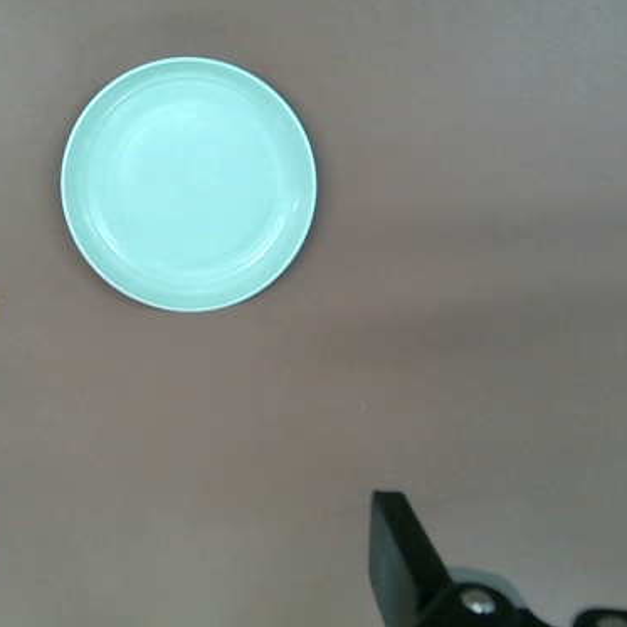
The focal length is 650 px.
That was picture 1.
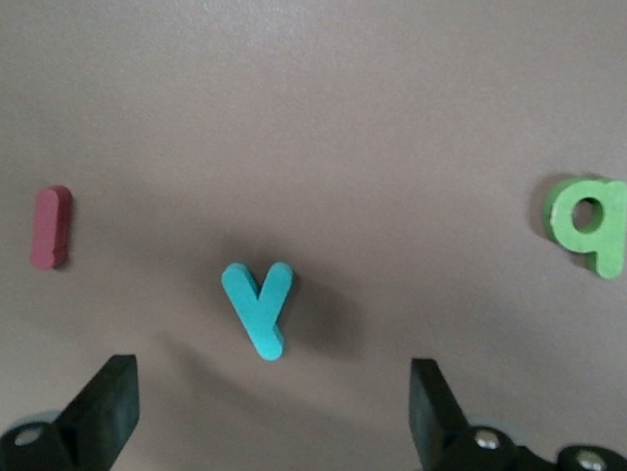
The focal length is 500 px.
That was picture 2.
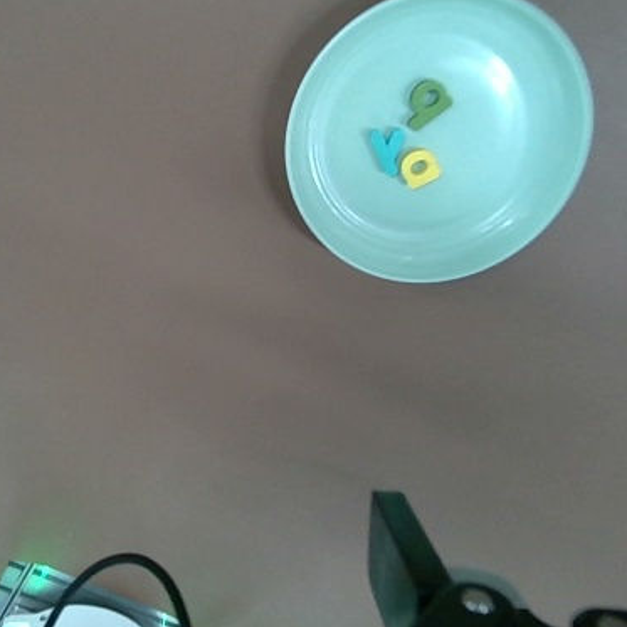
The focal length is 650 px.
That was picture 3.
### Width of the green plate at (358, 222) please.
Approximately 19.7 cm.

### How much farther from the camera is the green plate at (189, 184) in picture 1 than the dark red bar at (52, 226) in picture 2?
35.9 cm.

